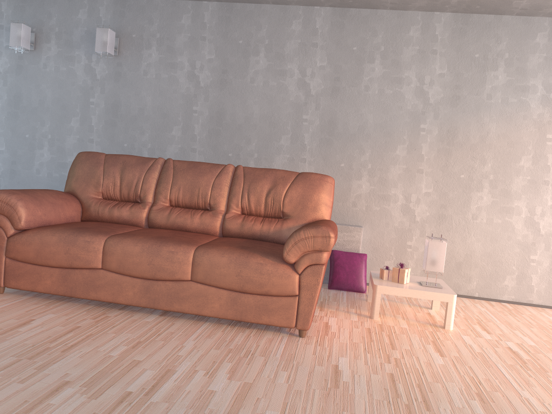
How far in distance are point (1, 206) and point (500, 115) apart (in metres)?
3.91

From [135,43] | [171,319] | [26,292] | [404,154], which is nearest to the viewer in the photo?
[171,319]

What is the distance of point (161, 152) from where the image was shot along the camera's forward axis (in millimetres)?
4604

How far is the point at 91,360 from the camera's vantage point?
215 cm

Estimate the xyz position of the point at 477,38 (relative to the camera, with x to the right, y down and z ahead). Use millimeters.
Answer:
(1748, -1458, 4138)

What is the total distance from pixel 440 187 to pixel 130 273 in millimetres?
2772

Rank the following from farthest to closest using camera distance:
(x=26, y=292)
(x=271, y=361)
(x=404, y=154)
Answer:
(x=404, y=154)
(x=26, y=292)
(x=271, y=361)

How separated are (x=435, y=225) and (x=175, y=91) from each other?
107 inches

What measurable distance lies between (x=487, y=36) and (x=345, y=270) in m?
2.36

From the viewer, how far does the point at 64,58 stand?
15.4 feet

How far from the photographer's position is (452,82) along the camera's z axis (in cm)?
419

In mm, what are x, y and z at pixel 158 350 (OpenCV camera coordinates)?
(-578, 703, 2348)

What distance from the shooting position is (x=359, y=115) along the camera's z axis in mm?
4314

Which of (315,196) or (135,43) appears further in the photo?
(135,43)

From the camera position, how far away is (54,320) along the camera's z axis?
263 cm

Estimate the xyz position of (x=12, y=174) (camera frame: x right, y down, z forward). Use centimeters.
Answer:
(-267, -33, 485)

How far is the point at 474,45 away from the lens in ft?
13.6

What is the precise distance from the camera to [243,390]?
201 centimetres

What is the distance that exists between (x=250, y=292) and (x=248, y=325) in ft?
0.82

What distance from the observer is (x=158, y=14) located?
4.54 m

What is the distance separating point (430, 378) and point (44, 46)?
15.0 ft

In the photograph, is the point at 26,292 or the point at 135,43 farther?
the point at 135,43
